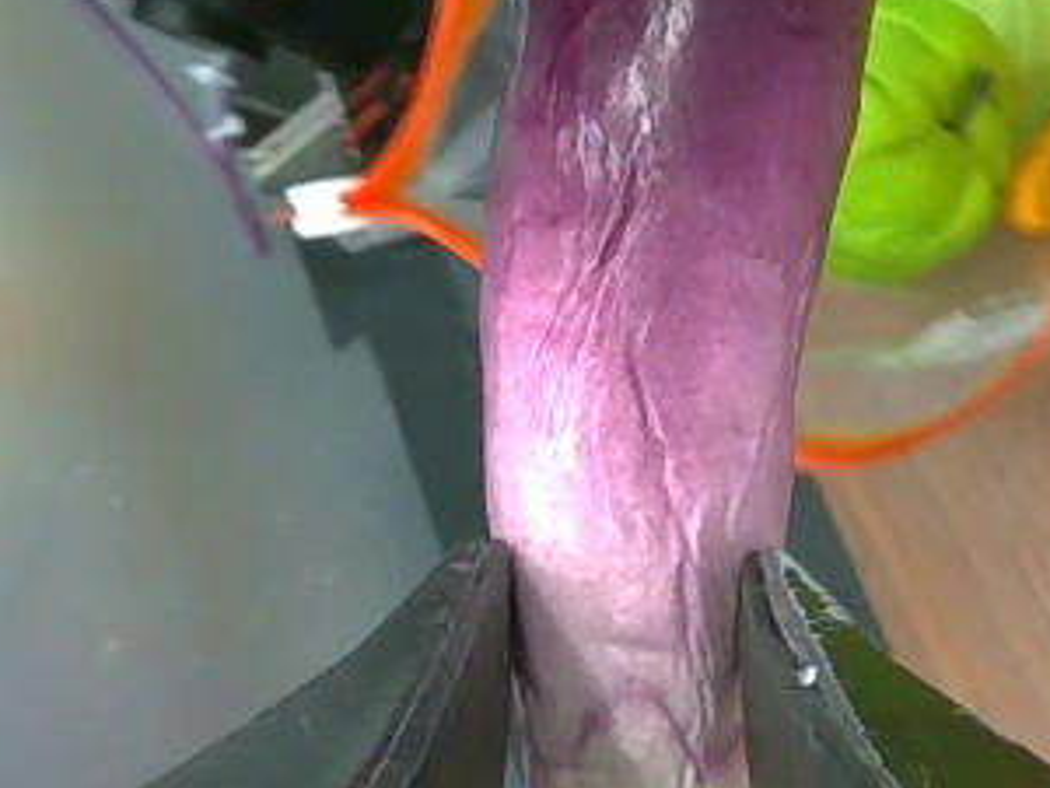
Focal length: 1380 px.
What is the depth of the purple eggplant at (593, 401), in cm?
14.6
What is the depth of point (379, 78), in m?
0.537
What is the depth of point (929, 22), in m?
0.301
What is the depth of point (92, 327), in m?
0.641
